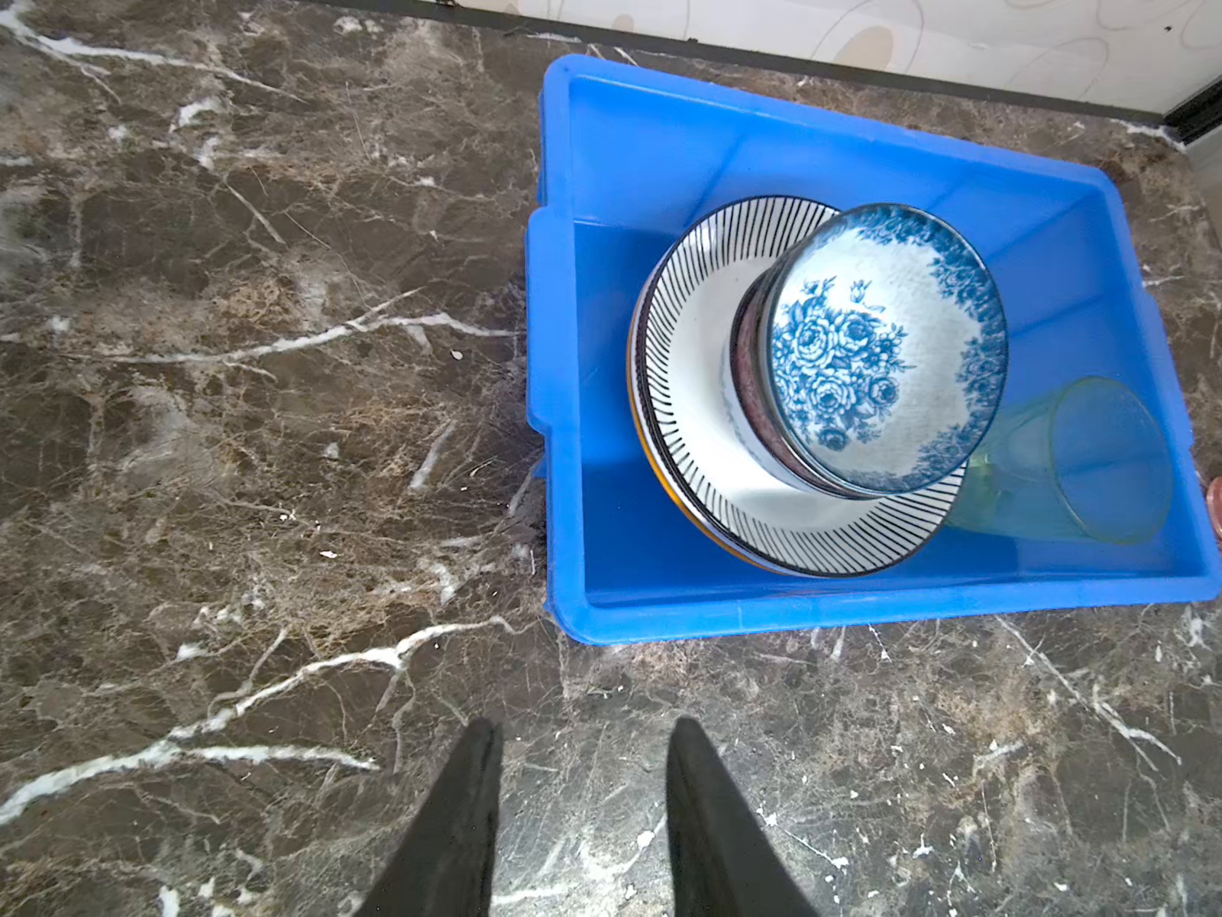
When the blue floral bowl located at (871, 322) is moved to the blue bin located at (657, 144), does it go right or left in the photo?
left
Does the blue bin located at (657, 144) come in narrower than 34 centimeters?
yes
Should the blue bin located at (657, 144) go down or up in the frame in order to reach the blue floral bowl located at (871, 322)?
down
